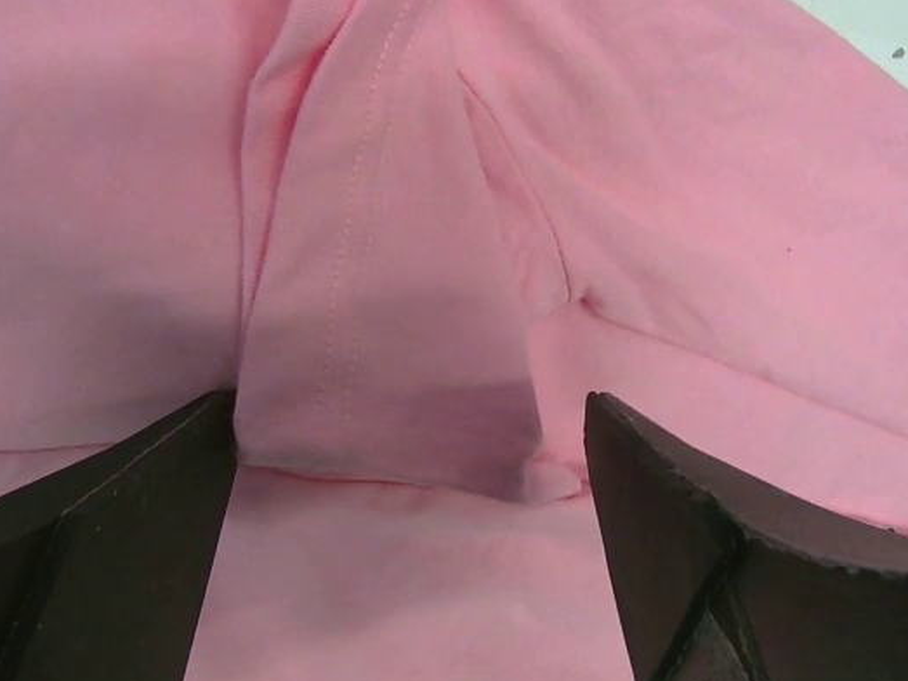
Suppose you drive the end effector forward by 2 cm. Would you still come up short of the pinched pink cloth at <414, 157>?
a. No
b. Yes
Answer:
b.
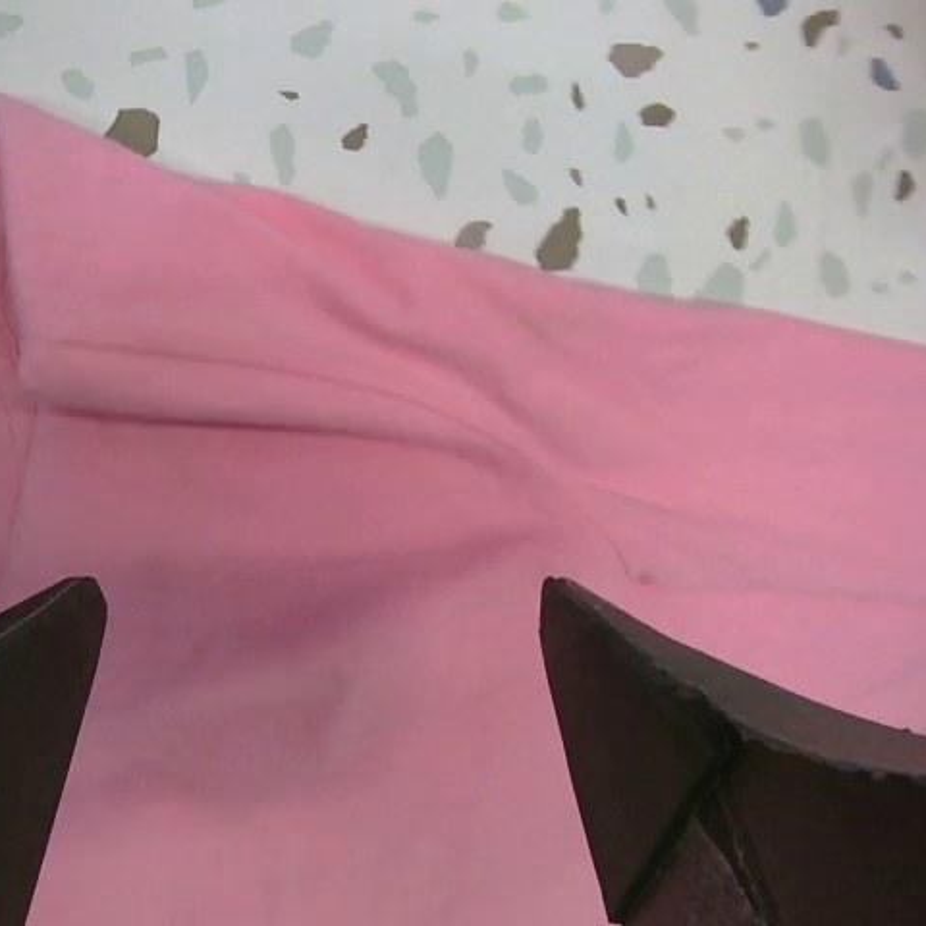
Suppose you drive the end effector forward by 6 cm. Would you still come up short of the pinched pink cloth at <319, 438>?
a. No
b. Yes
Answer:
b.
